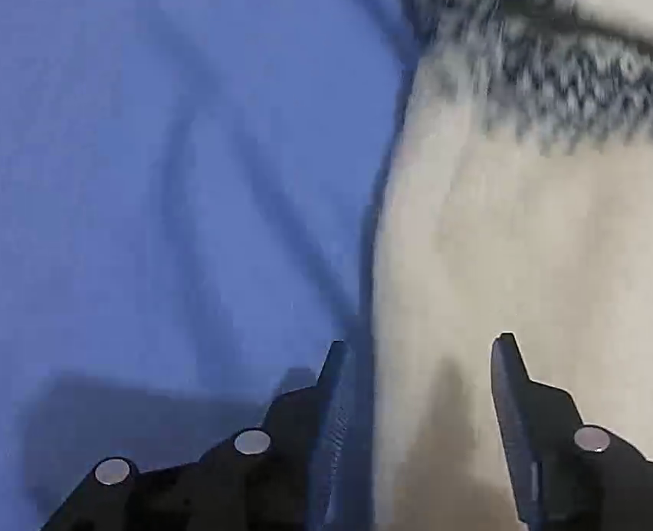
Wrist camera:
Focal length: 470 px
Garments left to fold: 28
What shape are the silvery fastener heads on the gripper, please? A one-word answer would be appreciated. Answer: Round
Work out whether the surface at <472, 254> or the surface at <147, 83> is the more distant one. Answer: the surface at <147, 83>
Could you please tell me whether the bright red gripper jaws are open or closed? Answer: The gripper jaws are open, but they are black rather than bright red.
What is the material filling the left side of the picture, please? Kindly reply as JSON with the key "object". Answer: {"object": "blue fabric"}
Which is more close to camera, the surface at <391, 11> or the blue bedsheet located at <110, 113>? Answer: the blue bedsheet located at <110, 113>
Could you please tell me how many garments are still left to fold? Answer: 28 garments
